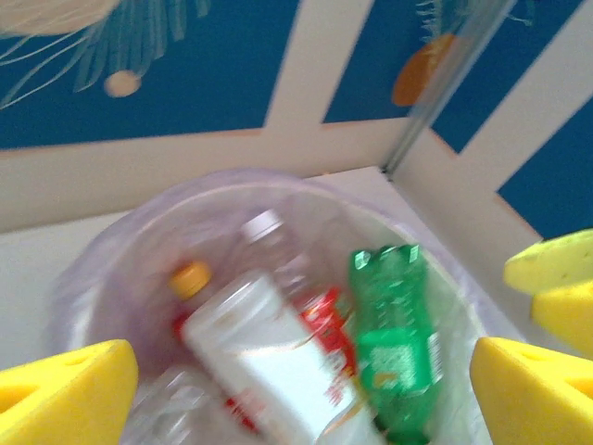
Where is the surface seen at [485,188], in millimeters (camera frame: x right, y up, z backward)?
(390, 69, -751)

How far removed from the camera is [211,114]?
55.6cm

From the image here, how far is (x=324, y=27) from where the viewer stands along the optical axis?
21.03 inches

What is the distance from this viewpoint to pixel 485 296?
0.763m

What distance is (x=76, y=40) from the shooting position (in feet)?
1.282

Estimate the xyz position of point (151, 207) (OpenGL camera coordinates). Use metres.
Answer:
(-0.094, 0.010, -0.235)

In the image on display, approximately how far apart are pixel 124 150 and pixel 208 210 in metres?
0.336

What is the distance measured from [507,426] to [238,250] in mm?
257

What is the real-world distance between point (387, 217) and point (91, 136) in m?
0.409

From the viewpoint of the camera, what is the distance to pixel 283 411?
23.4 cm

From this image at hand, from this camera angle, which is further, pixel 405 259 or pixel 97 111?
pixel 97 111

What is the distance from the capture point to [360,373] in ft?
0.880

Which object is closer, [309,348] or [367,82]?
[309,348]

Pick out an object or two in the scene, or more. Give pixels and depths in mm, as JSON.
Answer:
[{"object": "white-labelled bottle", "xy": [279, 371], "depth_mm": 234}, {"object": "green bottle", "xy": [394, 342], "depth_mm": 252}]

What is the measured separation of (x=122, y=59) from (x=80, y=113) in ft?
0.292

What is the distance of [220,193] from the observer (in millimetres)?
269

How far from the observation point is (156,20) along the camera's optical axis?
1.365 feet

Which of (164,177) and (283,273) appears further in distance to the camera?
(164,177)
